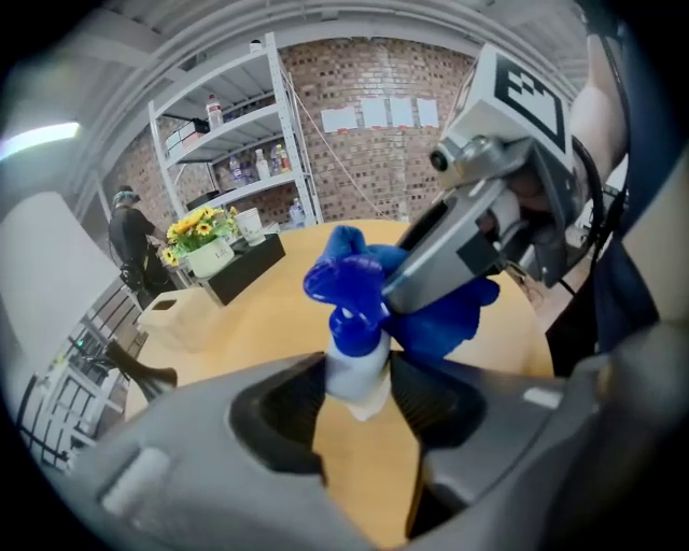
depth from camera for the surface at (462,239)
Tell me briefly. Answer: 0.086 meters from the camera.
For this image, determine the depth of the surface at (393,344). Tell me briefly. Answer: 0.208 meters or so.
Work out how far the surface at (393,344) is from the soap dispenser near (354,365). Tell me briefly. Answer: Approximately 0.139 meters.
